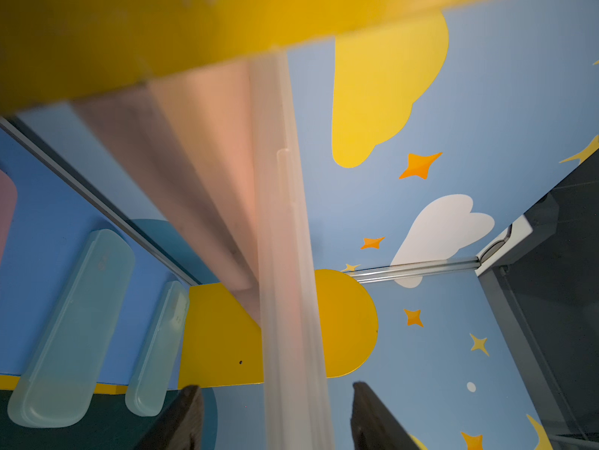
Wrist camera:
The spot at pixel (455, 351) closer than 1 m to the lens?
A: No
B: Yes
B: Yes
What's the z-distance of the spot at pixel (127, 399) from the camera?
A: 0.165 m
B: 0.322 m
C: 0.627 m
D: 1.223 m
B: 0.322 m
What's the camera depth reading for the spot at pixel (316, 213)?
A: 0.558 m
B: 0.134 m
C: 0.273 m
D: 1.141 m
A: 0.558 m
Camera-to-spot at pixel (496, 399) range?
A: 1.327 m
B: 2.645 m
C: 0.666 m
C: 0.666 m
Would you say the spot at pixel (20, 173) lies more than 0.6 m from where the camera is?
A: No
B: Yes
A: No
Is the spot at pixel (66, 396) nearer to the point the photo was taken from than the spot at pixel (336, 92)?
A: Yes
B: No
A: Yes
